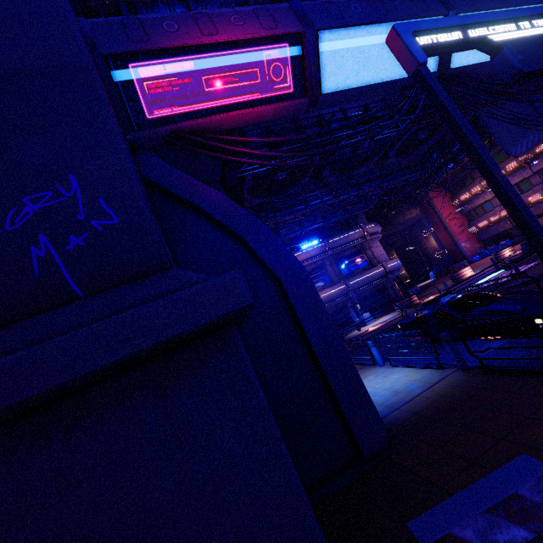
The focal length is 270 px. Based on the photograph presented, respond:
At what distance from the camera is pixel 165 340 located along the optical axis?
2.78m

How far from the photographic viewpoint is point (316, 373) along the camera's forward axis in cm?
608

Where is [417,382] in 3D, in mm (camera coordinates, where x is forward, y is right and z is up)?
(8078, 4355, -3294)

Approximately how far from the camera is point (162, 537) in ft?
8.30

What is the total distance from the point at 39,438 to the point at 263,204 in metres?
20.8

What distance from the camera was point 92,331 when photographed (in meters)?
2.68

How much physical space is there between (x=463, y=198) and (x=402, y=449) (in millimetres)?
45154

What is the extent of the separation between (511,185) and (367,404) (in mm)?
4824

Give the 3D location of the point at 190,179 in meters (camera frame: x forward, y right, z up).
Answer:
(6.59, -1.97, 2.23)

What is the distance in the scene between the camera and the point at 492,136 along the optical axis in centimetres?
2209

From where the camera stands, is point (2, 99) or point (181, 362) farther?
point (2, 99)

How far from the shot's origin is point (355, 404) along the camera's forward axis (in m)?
5.72

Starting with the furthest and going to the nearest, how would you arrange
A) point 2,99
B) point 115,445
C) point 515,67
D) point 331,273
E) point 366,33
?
1. point 331,273
2. point 366,33
3. point 515,67
4. point 2,99
5. point 115,445

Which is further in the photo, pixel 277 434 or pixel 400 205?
pixel 400 205

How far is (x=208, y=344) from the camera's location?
3.11m

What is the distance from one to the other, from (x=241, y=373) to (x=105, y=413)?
1.40 meters

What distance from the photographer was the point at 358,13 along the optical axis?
23.7 ft

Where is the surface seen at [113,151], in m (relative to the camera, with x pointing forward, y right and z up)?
(4.08, -2.38, 1.81)

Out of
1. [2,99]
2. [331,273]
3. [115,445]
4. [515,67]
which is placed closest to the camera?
[115,445]

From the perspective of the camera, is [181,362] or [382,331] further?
[382,331]

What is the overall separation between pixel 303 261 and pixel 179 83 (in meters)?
21.8

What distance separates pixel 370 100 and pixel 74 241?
17560 millimetres

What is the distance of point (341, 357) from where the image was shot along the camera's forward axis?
19.6 feet
